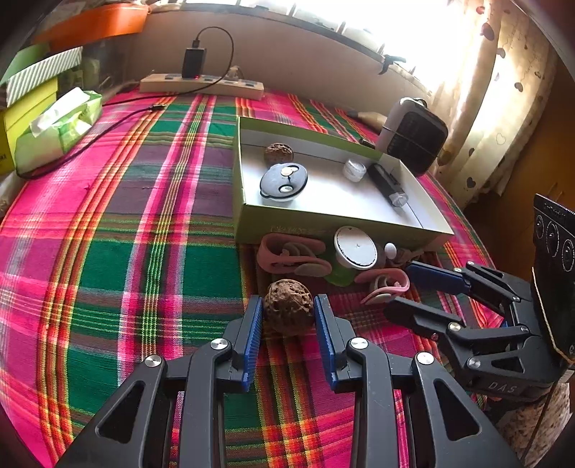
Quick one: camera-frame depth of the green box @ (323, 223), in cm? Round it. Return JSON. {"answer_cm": 15}
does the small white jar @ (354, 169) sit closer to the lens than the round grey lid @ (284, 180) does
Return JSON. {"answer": false}
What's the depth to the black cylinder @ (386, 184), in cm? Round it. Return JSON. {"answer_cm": 26}
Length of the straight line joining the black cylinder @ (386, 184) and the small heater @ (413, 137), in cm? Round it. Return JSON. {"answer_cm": 14}
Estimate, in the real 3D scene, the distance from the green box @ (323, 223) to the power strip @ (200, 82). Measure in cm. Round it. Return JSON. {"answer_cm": 38}
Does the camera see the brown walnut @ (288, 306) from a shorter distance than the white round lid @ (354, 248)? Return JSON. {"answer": true}
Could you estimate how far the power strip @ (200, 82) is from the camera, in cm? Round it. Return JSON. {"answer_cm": 31}
